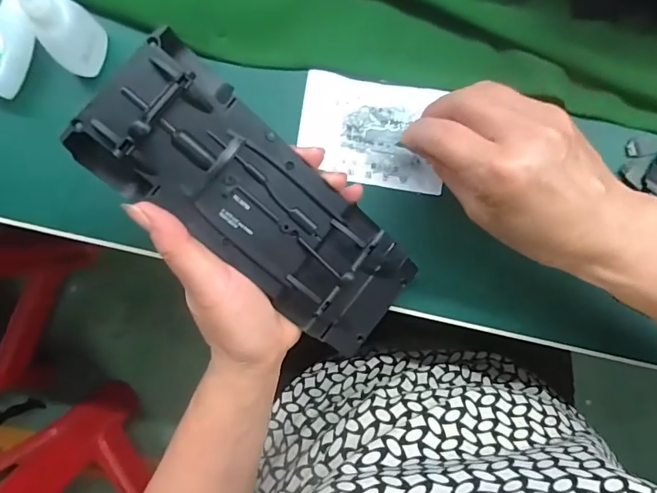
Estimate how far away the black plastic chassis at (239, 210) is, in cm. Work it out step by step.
Endpoints: (109, 79), (377, 324)
Actual span ≈ 19.7 cm
Span in the image = sqrt((377 - 109)^2 + (324 - 79)^2) = 363 px
Focal length ≈ 460 px
Depth = focal length * actual span / span in the image = 460 * 19.7 / 363 = 25.0 cm
